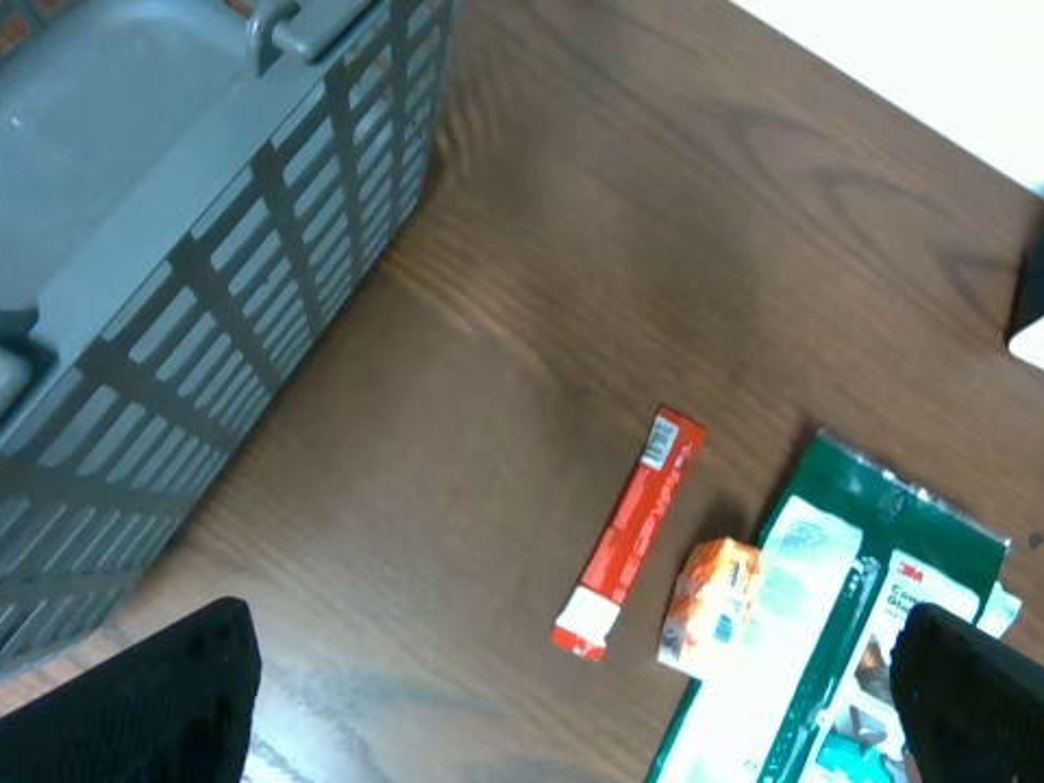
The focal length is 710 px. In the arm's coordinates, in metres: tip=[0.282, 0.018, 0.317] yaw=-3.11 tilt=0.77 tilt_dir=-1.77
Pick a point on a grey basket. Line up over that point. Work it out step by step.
Grey basket: pixel (125, 322)
Going straight down, the gripper lands at: (455, 608)
Offset right in the picture ≈ -0.107 m
Offset up in the picture ≈ 0.078 m
Picture right, in the arm's axes = (cos(yaw), sin(yaw)) = (cos(-3.11), sin(-3.11)) = (-1.000, -0.032)
Picture up, in the arm's axes = (-sin(yaw), cos(yaw)) = (0.032, -1.000)
Move = offset right × picture right + offset up × picture up = -0.107 × (-1.000, -0.032) + 0.078 × (0.032, -1.000) = (0.109, -0.075) m
Target = tip + move = (0.282, 0.018) + (0.109, -0.075) = (0.391, -0.057) m
Distance to move = √(0.109² + (-0.075)²) = 0.132 m
Lined up already (within 0.02 m)? 0.132 ≥ 0.02, so no
